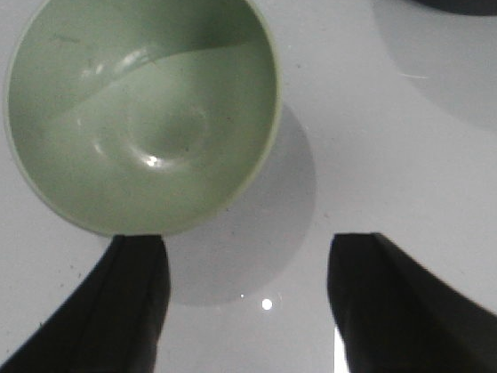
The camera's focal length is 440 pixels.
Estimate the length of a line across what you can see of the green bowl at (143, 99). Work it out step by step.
Actual span ≈ 13.4 cm
Edges: (6, 94), (278, 94)
Span in the image = 278 − 6 = 272 px
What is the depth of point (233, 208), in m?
0.252
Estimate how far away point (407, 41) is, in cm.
25.5
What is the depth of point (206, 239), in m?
0.251
